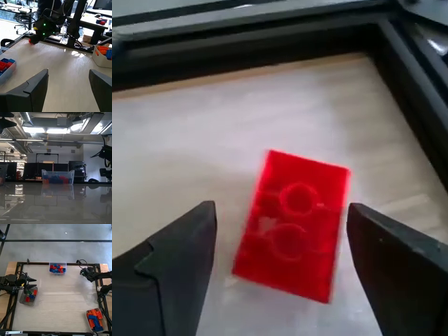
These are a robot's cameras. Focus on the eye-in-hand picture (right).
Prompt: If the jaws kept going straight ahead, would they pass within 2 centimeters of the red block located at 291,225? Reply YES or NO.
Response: YES

